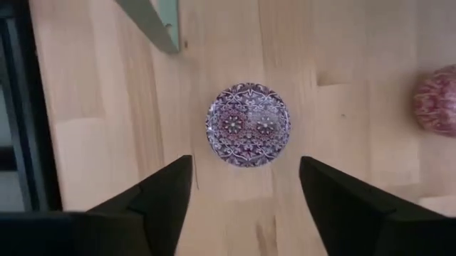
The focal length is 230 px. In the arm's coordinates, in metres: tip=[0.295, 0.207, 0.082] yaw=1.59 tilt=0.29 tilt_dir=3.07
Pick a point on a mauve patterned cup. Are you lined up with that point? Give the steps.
Mauve patterned cup: at (249, 124)
Spot straight below the gripper: (239, 149)
Error right in the picture ≈ 0.006 m
Error up in the picture ≈ 0.018 m
Picture right, in the arm's axes = (cos(yaw), sin(yaw)) = (cos(1.59), sin(1.59)) = (-0.019, 1.000)
Picture up, in the arm's axes = (-sin(yaw), cos(yaw)) = (-1.000, -0.019)
Move = error right * picture right + error up * picture up = 0.006 * (-0.019, 1.000) + 0.018 * (-1.000, -0.019) = (-0.018, 0.006) m
Goal = tip + move = (0.295, 0.207) + (-0.018, 0.006) = (0.277, 0.213) m
Length of the move = sqrt((-0.018)^2 + 0.006^2) = 0.019 m
Lined up (within 0.02 m)? 0.019 < 0.02, so yes
